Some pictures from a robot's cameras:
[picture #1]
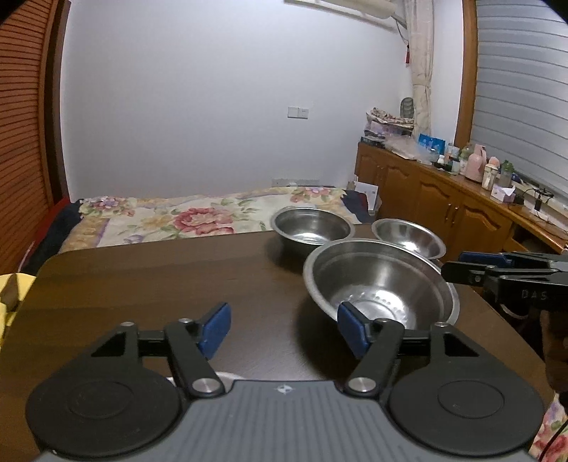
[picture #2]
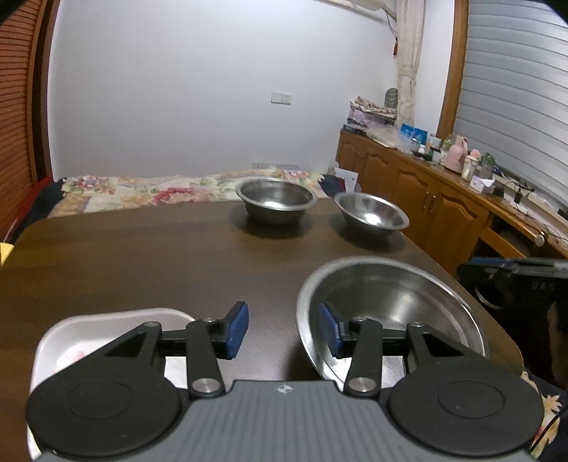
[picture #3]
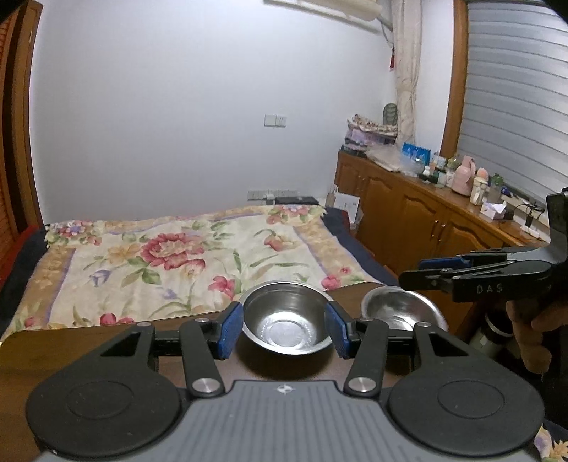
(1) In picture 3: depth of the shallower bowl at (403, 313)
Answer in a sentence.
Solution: It's about 15.0 in away.
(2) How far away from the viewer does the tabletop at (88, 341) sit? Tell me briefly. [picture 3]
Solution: 10.5 in from the camera.
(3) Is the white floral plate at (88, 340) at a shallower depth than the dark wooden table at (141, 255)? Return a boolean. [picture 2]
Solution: True
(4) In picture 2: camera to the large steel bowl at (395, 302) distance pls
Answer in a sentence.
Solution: It's roughly 9.4 in from the lens.
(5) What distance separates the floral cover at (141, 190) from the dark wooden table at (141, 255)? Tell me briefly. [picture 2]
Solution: ~38.6 in
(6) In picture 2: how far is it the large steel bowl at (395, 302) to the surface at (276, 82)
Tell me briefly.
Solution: 81.0 in or so.
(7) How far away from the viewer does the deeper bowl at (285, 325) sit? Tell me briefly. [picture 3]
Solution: Depth: 13.9 in.
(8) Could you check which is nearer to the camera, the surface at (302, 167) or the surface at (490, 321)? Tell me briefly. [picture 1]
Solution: The surface at (490, 321).
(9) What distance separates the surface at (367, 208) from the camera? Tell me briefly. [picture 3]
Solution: Looks like 73.1 in.
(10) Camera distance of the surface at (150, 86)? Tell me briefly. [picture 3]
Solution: About 54.1 in from the camera.
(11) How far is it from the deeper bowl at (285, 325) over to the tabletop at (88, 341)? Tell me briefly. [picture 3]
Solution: 11.1 in
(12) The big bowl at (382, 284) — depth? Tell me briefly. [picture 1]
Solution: Looks like 12.8 in.
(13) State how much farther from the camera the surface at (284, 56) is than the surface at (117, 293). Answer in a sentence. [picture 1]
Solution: I'd say 53.1 in.
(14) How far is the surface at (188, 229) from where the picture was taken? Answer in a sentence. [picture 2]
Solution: The depth is 14.5 in.
